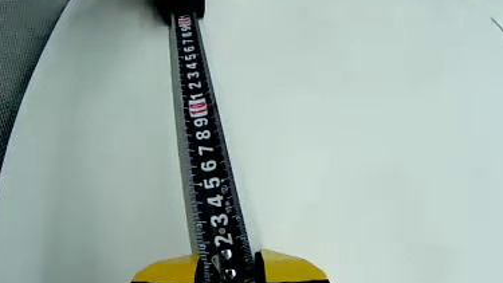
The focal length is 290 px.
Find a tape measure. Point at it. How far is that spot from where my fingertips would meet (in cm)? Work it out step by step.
Where the fingertips would meet: at (229, 251), depth ≈ 12.5 cm
Tape measure: at (220, 240), depth ≈ 12.1 cm
Ahead = object depth - fingertip depth = 12.1 - 12.5 = -0.4 cm
Right of the fingertips ≈ -0.4 cm
Down from the fingertips ≈ -0.8 cm
Total distance = √(ahead² + right² + down²) = √((-0.4)² + (-0.4)² + (-0.8)²) = 1.0 cm
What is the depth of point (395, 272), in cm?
11.1
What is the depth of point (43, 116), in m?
0.197
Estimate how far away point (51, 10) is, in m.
0.303
